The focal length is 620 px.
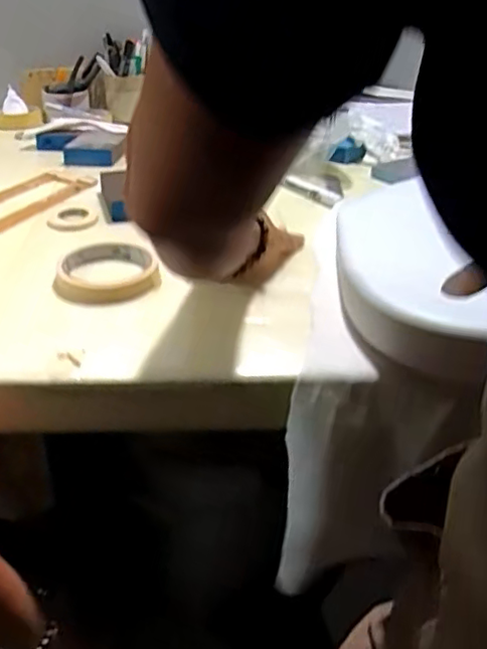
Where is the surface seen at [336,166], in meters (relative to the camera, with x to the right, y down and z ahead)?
(0.122, -0.208, 0.815)

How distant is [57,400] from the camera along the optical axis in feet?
1.447

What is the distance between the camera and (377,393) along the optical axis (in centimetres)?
44.8

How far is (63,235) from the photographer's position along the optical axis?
2.067ft

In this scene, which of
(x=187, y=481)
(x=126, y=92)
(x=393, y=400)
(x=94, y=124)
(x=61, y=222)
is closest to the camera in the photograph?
(x=393, y=400)

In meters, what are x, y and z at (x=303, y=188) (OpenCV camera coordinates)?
(0.070, -0.159, 0.722)

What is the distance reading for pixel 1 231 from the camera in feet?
2.046

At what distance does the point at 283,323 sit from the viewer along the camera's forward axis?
0.497 m

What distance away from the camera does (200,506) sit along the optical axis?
2.641ft

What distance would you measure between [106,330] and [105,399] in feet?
0.274

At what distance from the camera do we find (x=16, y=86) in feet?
3.303

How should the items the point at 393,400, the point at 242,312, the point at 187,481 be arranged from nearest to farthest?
the point at 393,400
the point at 242,312
the point at 187,481

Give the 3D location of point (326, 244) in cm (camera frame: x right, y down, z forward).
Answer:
(9.2, -9.1, 70.1)

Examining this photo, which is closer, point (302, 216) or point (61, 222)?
point (61, 222)

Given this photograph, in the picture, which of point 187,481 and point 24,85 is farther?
point 24,85

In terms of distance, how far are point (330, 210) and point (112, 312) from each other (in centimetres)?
29.8

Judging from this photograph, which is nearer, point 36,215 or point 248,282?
point 248,282

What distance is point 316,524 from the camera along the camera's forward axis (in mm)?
474

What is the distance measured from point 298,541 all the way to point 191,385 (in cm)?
14.1

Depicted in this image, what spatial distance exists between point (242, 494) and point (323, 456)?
1.107 feet

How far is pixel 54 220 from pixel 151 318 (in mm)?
210

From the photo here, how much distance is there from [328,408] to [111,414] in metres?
0.151

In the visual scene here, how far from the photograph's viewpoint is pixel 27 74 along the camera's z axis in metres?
1.028
